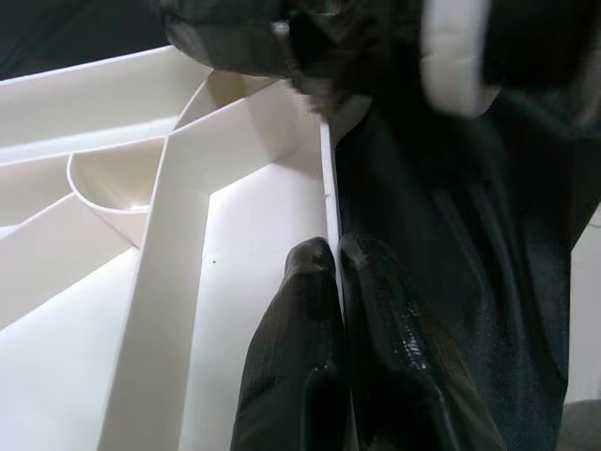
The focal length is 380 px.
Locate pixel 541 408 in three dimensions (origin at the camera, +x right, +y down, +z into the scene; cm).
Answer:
(6.8, 5.3, 10.8)

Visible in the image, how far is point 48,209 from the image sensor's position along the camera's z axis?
14.2 cm

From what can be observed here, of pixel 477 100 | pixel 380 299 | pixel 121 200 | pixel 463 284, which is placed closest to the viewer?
pixel 380 299

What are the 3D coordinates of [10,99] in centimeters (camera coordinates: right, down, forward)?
(-14.9, -6.3, 19.3)

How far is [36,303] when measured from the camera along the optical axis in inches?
6.07

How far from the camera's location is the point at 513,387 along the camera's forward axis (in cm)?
11.0

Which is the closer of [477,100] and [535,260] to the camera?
[477,100]

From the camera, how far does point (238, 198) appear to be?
0.535 feet

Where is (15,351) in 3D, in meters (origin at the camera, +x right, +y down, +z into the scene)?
(-0.110, 0.049, 0.145)

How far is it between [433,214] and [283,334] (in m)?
0.090

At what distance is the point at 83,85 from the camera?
18.5cm

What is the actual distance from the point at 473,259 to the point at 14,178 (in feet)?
0.613

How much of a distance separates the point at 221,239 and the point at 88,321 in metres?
0.059

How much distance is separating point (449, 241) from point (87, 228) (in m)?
0.136

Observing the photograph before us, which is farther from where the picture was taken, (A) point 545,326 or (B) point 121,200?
(B) point 121,200

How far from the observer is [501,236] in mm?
127

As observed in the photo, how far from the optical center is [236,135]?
0.155 m

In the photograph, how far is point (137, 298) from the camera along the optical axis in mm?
106

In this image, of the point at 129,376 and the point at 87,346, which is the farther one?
the point at 87,346

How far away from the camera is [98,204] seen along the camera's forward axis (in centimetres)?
15.6

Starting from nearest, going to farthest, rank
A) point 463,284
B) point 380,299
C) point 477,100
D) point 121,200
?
point 380,299
point 477,100
point 463,284
point 121,200

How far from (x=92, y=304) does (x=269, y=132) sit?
0.099m

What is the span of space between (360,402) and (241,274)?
8.2 cm
